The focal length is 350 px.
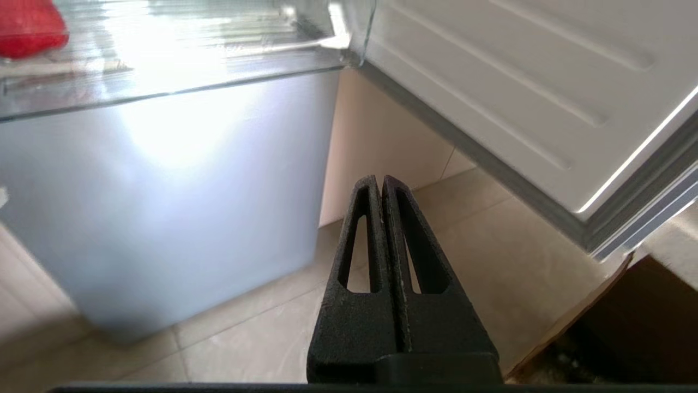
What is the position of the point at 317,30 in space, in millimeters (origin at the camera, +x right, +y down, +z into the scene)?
(-54, -272, 573)

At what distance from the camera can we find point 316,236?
1126mm

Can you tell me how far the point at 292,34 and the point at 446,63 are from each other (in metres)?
0.29

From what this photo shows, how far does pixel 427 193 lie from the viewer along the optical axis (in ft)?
5.02

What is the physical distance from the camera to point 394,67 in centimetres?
48.0

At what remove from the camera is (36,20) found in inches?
15.46

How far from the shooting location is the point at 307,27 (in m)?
0.58

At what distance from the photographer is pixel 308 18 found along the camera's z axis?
574 millimetres

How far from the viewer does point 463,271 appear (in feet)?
4.20

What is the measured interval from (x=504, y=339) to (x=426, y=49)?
1026 millimetres

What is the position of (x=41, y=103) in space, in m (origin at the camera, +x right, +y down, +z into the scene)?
(-0.338, -0.104, 0.383)

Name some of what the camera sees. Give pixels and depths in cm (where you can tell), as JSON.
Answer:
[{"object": "fruit", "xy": [30, 27], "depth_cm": 38.8}, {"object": "cardboard box", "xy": [643, 316]}]

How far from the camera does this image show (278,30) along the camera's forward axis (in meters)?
0.57
